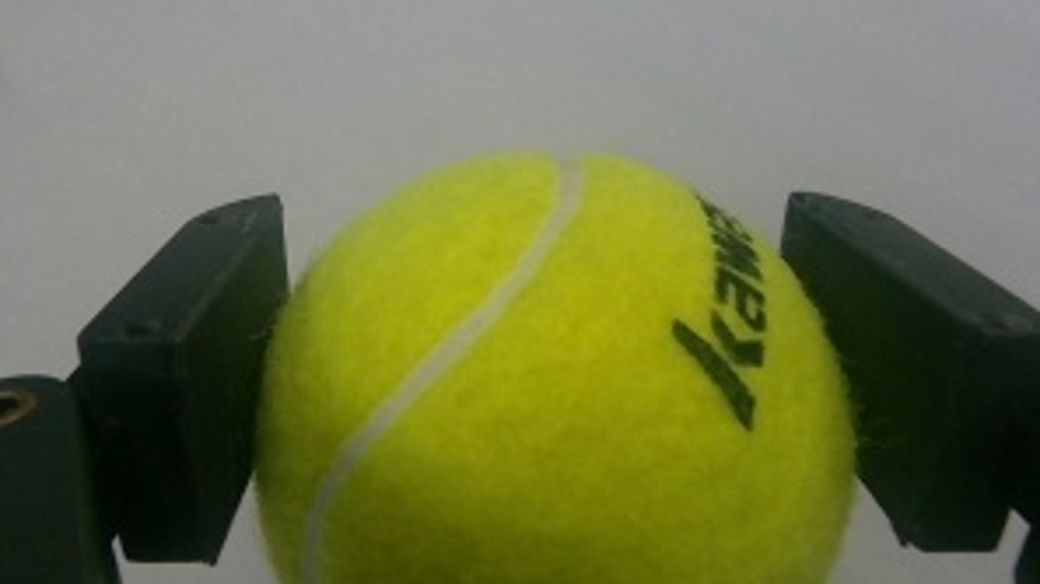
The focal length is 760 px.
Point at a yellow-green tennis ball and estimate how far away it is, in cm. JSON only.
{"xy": [555, 414], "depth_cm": 6.5}
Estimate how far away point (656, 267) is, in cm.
7.3
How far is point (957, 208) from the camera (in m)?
0.16
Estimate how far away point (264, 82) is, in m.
0.22
